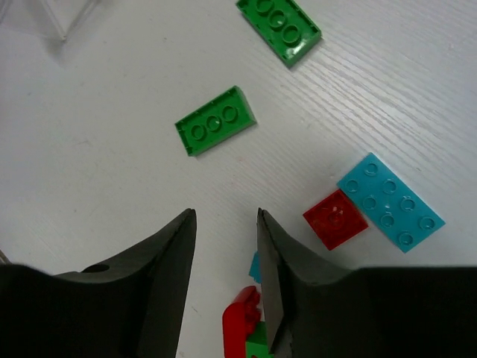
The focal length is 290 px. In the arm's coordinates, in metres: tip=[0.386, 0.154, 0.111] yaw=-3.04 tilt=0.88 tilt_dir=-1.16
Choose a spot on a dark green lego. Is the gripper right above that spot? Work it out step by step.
Dark green lego: at (219, 119)
Going straight down, the gripper lands at: (272, 196)
Gap right in the picture ≈ -0.041 m
Gap up in the picture ≈ 0.062 m
Picture right, in the arm's axes = (cos(yaw), sin(yaw)) = (cos(-3.04), sin(-3.04)) = (-0.995, -0.101)
Picture up, in the arm's axes = (-sin(yaw), cos(yaw)) = (0.101, -0.995)
Move = gap right * picture right + gap up * picture up = -0.041 * (-0.995, -0.101) + 0.062 * (0.101, -0.995) = (0.047, -0.058) m
Target = tip + move = (0.386, 0.154) + (0.047, -0.058) = (0.433, 0.096) m
Distance to move = sqrt(0.047^2 + (-0.058)^2) = 0.075 m
Lined up (within 0.02 m)? 0.075 >= 0.02, so no
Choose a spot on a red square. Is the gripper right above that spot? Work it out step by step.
Red square: at (335, 219)
Going straight down, the gripper lands at: (272, 196)
Gap right in the picture ≈ 0.051 m
Gap up in the picture ≈ -0.012 m
Picture right, in the arm's axes = (cos(yaw), sin(yaw)) = (cos(-3.04), sin(-3.04)) = (-0.995, -0.101)
Picture up, in the arm's axes = (-sin(yaw), cos(yaw)) = (0.101, -0.995)
Move = gap right * picture right + gap up * picture up = 0.051 * (-0.995, -0.101) + (-0.012) * (0.101, -0.995) = (-0.052, 0.007) m
Target = tip + move = (0.386, 0.154) + (-0.052, 0.007) = (0.334, 0.161) m
Distance to move = sqrt((-0.052)^2 + 0.007^2) = 0.052 m
Lined up (within 0.02 m)? 0.052 >= 0.02, so no
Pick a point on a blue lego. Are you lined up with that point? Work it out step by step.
Blue lego: at (403, 216)
Going straight down, the gripper lands at: (272, 196)
Gap right in the picture ≈ 0.093 m
Gap up in the picture ≈ -0.007 m
Picture right, in the arm's axes = (cos(yaw), sin(yaw)) = (cos(-3.04), sin(-3.04)) = (-0.995, -0.101)
Picture up, in the arm's axes = (-sin(yaw), cos(yaw)) = (0.101, -0.995)
Move = gap right * picture right + gap up * picture up = 0.093 * (-0.995, -0.101) + (-0.007) * (0.101, -0.995) = (-0.093, -0.002) m
Target = tip + move = (0.386, 0.154) + (-0.093, -0.002) = (0.293, 0.152) m
Distance to move = sqrt((-0.093)^2 + (-0.002)^2) = 0.093 m
Lined up (within 0.02 m)? 0.093 >= 0.02, so no
